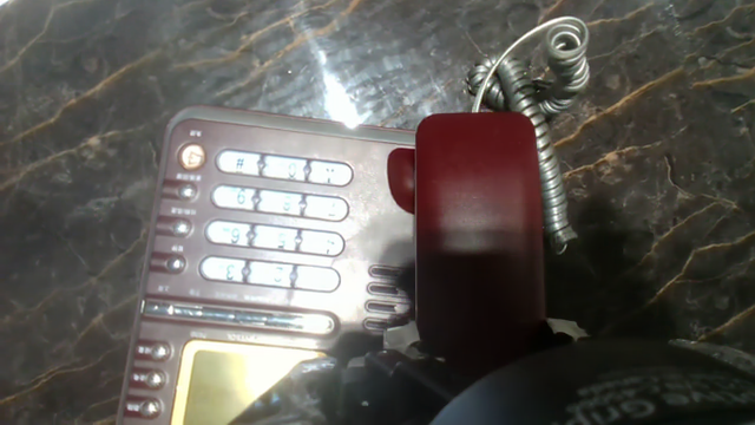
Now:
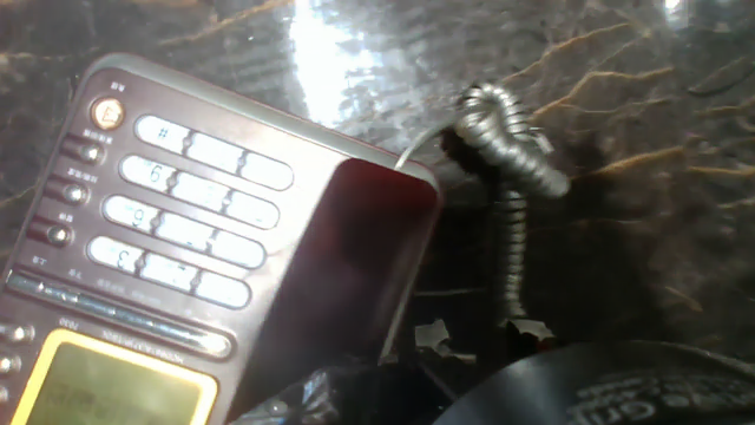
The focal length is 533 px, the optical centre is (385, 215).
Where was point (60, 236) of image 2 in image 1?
[176, 265]
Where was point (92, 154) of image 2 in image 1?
[187, 192]
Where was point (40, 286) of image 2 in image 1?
[170, 308]
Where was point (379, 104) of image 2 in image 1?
[407, 98]
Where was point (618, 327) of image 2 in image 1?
[672, 242]
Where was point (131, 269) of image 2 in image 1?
[239, 278]
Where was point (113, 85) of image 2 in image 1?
[192, 133]
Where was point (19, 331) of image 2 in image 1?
[161, 348]
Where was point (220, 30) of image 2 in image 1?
[263, 71]
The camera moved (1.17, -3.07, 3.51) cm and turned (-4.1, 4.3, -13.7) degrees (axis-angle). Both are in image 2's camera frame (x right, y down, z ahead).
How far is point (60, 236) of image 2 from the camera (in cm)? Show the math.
Match in image 1: (176, 265)
Lens distortion: small
With the camera's turn undone = (176, 265) rotated by (4.1, -4.3, 13.7) degrees = (127, 171)
Parallax in x = 127 − 60 = 67 px
Pixels from centre = 127 − 385 = -258 px
Depth = (focal length × move right − pixels from centre × move ahead) ÷ parallax = (533 × 1.17 − (-258) × 3.51) ÷ 67 = (623.61 − (-905.58)) ÷ 67 = 1529.19 ÷ 67 = 22.8 cm
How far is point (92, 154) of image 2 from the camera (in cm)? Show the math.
Match in image 1: (187, 192)
Lens distortion: small
With the camera's turn undone = (187, 192) rotated by (4.1, -4.3, 13.7) degrees = (155, 99)
Parallax in x = 155 − 92 = 63 px
Pixels from centre = 155 − 385 = -230 px
Depth = (focal length × move right − pixels from centre × move ahead) ÷ parallax = (533 × 1.17 − (-230) × 3.51) ÷ 63 = (623.61 − (-807.3)) ÷ 63 = 1430.91 ÷ 63 = 22.7 cm
